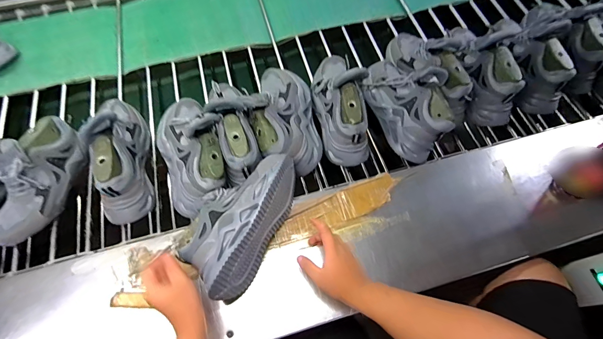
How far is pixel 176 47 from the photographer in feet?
2.998

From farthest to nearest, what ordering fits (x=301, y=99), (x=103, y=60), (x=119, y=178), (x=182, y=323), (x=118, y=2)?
(x=118, y=2) → (x=103, y=60) → (x=301, y=99) → (x=119, y=178) → (x=182, y=323)

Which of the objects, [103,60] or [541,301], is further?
[103,60]

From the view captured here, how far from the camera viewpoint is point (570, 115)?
951 mm

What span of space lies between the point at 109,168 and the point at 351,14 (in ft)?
2.575

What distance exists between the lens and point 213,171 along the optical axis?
62.1cm

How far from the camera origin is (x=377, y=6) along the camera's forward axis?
3.302ft

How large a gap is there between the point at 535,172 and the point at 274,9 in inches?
32.35

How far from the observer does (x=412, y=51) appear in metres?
0.795

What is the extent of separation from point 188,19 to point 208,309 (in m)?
0.794

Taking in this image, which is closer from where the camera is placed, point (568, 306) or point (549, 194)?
point (568, 306)

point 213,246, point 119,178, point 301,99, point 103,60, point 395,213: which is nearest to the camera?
point 213,246

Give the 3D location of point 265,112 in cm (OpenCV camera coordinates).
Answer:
(-7.8, -12.1, 69.6)

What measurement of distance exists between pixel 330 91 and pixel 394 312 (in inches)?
18.52

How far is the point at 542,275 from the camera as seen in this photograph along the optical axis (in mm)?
632

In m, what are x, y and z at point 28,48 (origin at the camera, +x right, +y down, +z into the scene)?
(-0.762, -0.338, 0.912)

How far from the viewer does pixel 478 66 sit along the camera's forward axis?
29.85 inches

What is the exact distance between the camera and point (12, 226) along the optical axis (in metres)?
0.619

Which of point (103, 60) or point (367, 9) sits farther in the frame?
point (367, 9)

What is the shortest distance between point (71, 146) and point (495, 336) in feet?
2.685

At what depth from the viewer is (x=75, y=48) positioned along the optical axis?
0.910 metres

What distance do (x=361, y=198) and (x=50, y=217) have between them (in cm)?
62.7

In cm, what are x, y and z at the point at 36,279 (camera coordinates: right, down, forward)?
(-48.5, 20.1, 59.8)
